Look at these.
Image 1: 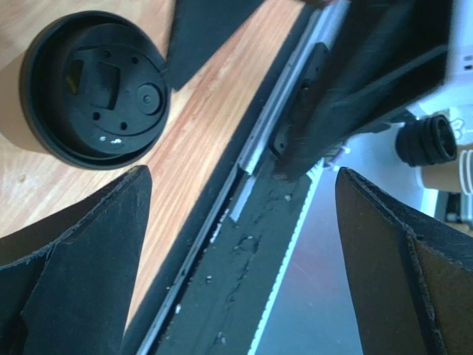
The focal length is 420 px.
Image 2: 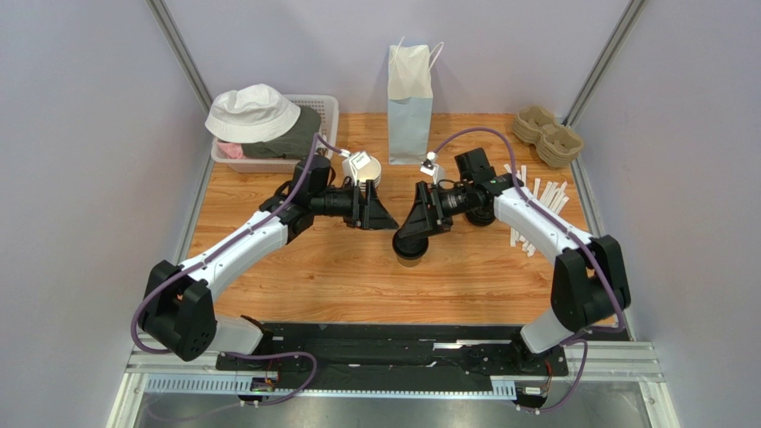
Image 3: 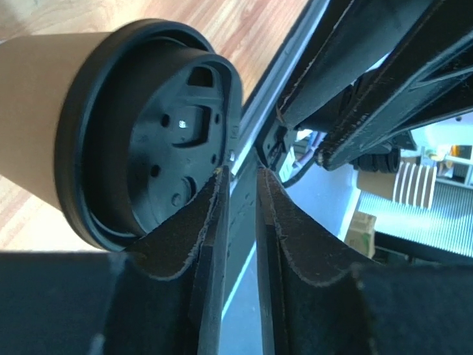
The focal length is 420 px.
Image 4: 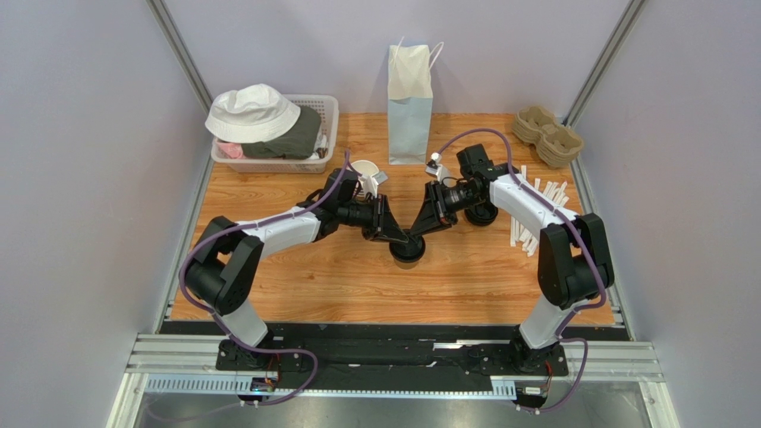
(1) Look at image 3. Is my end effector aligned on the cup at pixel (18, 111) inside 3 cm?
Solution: Nope
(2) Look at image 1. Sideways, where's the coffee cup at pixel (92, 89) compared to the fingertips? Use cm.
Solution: Left 8.0 cm
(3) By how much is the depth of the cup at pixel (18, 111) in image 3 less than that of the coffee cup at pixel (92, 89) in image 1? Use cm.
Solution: 7.9 cm
